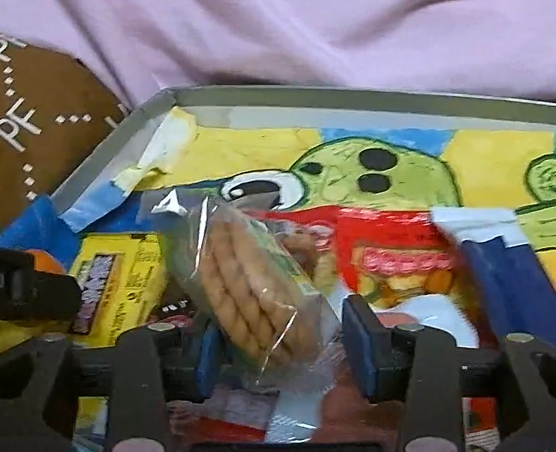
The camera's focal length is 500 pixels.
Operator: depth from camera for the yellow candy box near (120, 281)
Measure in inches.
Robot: 9.3 in
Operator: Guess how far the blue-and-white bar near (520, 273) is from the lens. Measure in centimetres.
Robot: 18.8 cm
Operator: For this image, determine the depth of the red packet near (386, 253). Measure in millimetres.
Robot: 233 mm
